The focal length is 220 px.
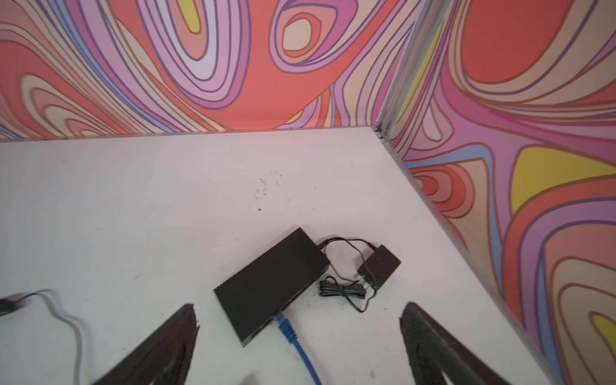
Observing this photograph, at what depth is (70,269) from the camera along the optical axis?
0.285 meters

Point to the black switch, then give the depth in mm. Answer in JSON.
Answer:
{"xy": [269, 286], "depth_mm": 265}

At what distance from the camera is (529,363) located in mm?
263

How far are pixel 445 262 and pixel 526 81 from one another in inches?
10.46

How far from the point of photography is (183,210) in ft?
1.174

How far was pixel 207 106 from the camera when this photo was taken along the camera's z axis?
1.606 feet

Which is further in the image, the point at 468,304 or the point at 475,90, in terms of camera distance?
the point at 475,90

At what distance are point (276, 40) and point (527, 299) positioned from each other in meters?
0.590

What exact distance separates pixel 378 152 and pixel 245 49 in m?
0.351

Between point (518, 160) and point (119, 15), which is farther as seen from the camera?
point (119, 15)

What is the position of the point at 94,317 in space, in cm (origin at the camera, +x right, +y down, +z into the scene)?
(-23.7, 13.9, 25.3)

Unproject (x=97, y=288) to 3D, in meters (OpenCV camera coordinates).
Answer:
(-0.252, 0.114, 0.273)

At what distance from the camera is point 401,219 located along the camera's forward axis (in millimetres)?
385

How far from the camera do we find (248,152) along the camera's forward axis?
464mm

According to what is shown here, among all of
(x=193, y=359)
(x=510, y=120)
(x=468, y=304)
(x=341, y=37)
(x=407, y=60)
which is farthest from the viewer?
(x=407, y=60)

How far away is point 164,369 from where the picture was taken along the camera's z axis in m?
0.073

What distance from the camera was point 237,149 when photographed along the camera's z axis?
466 mm

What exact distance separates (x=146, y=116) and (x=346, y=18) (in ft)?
1.529
